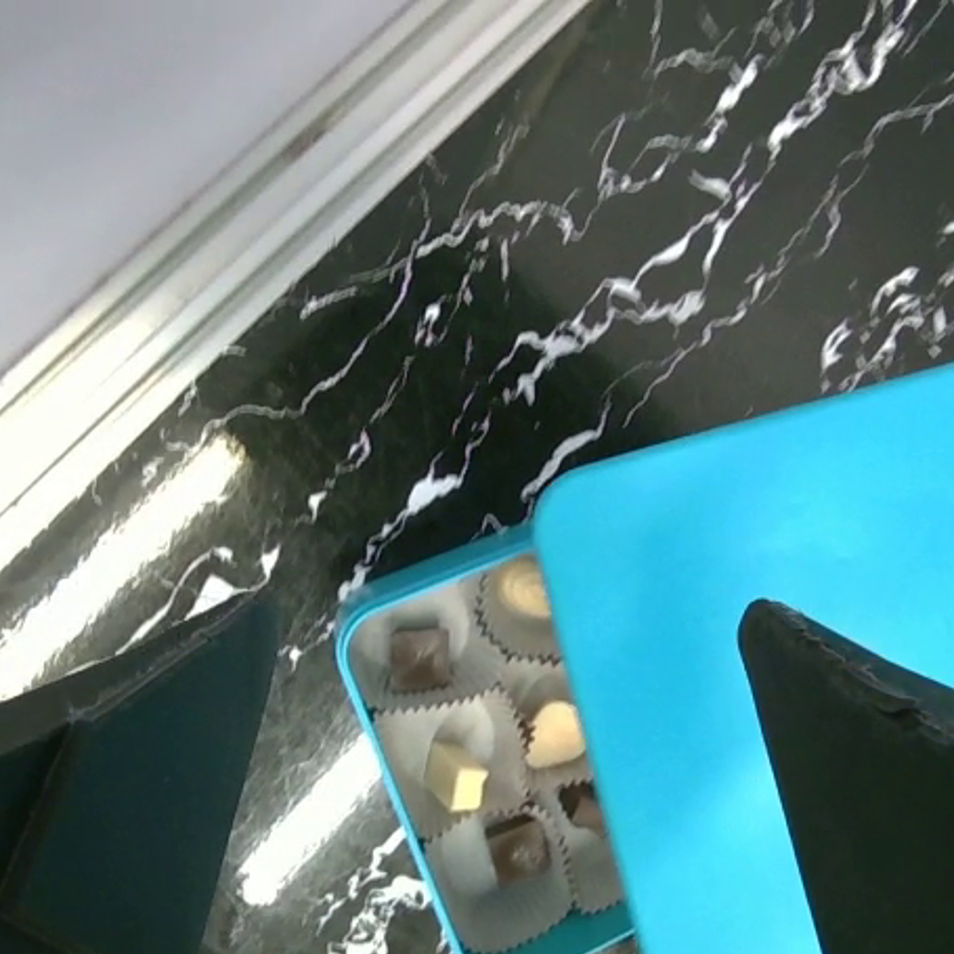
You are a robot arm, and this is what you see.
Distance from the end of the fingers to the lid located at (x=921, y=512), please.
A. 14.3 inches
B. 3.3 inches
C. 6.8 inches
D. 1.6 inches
C
